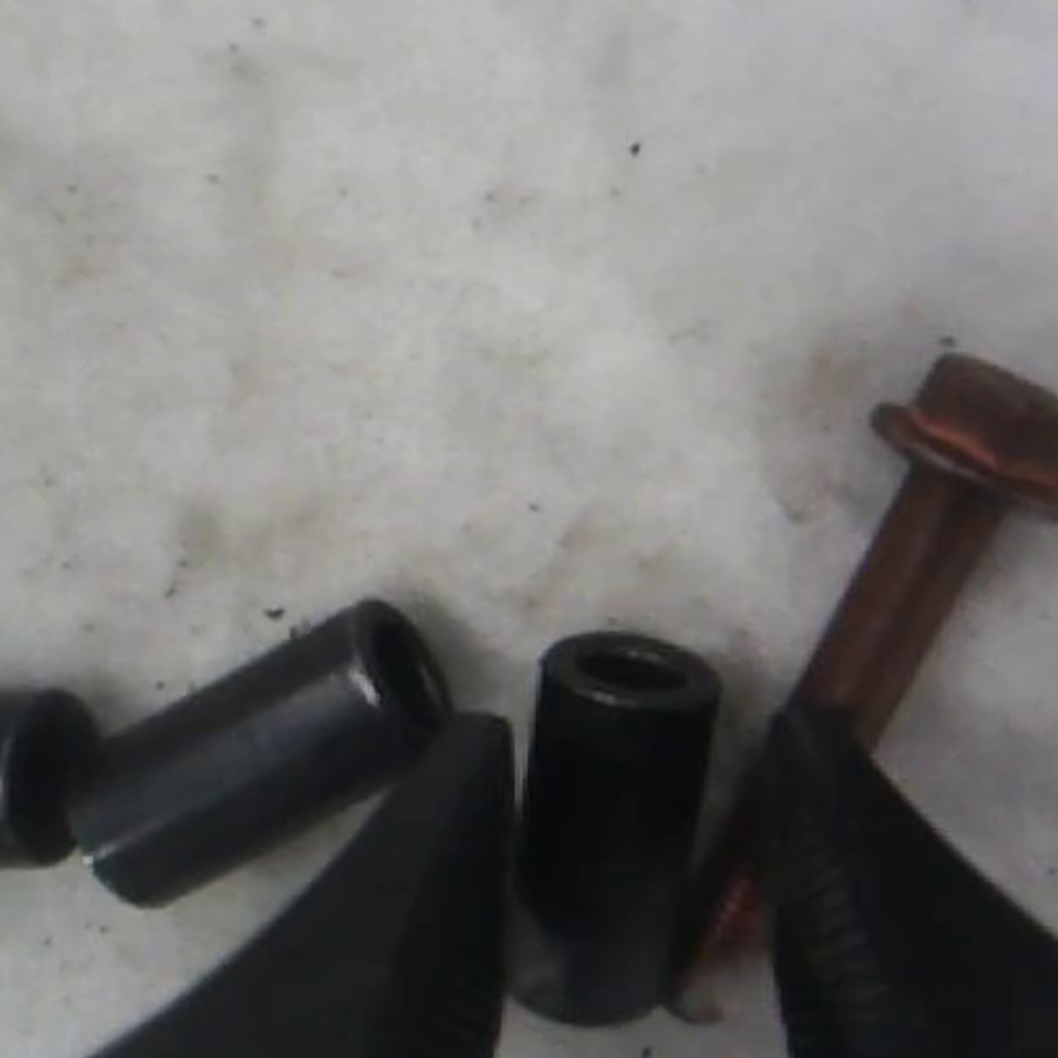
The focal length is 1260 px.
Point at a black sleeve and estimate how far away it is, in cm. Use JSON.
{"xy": [614, 810], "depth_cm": 11.4}
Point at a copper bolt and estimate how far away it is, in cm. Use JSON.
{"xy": [942, 536], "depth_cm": 11.7}
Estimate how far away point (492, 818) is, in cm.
10.0
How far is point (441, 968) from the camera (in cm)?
8.1
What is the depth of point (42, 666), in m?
0.137
